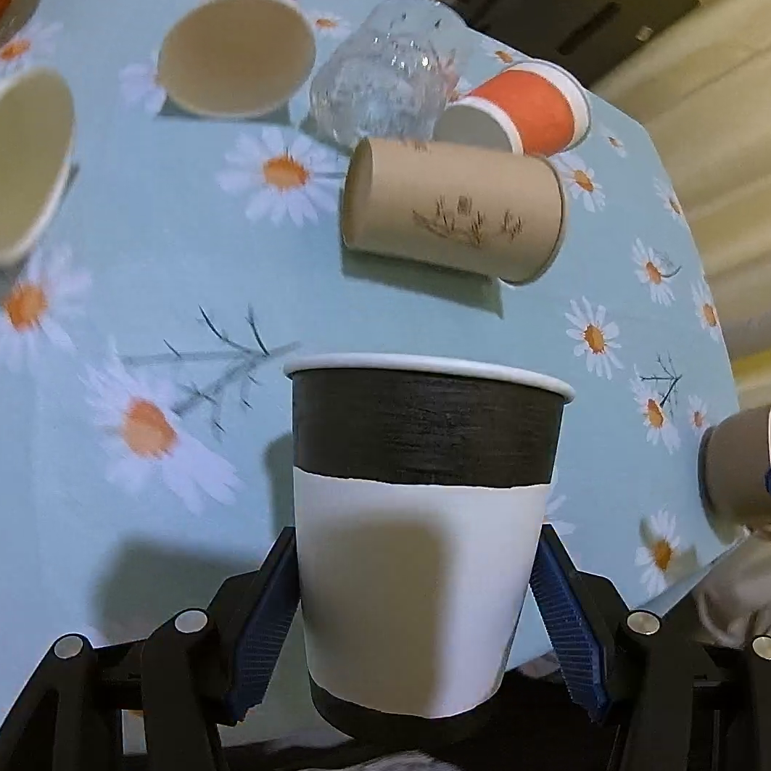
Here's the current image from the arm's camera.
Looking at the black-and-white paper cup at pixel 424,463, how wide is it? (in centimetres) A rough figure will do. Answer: Maybe 5 centimeters.
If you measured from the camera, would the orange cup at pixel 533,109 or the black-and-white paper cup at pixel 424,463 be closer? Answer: The black-and-white paper cup is in front.
